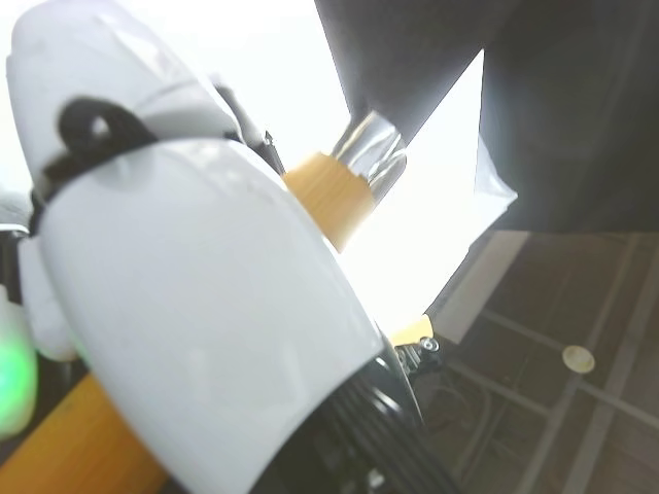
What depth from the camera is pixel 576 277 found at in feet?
7.289

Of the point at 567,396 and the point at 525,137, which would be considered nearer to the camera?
the point at 525,137

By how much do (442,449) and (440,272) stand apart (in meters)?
1.769

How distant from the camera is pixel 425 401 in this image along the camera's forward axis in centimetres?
223.7

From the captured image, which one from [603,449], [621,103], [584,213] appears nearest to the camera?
[621,103]

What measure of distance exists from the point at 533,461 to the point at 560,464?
129 mm

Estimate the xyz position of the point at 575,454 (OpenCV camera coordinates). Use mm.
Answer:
(1258, 957, 1793)

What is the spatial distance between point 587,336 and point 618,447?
24.14 inches

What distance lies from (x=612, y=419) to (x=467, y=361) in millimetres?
806

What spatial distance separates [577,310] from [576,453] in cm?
84.4

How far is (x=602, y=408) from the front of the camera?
6.023 ft

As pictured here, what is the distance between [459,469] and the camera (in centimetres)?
200.0

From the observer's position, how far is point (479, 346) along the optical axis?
7.428ft

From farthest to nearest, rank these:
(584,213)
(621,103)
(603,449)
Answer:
(603,449) → (584,213) → (621,103)

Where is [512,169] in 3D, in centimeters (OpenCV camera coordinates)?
(36.9, -23.5, 73.2)

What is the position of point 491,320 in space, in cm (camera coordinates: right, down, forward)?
(100.8, 29.1, 229.8)

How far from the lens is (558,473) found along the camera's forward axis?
1.786m

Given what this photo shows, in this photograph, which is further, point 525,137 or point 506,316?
point 506,316

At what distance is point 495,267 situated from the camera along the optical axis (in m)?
2.385

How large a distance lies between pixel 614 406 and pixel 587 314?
549 mm

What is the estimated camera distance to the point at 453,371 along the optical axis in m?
2.259

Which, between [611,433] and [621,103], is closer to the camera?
[621,103]

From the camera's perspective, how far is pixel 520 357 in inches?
84.04
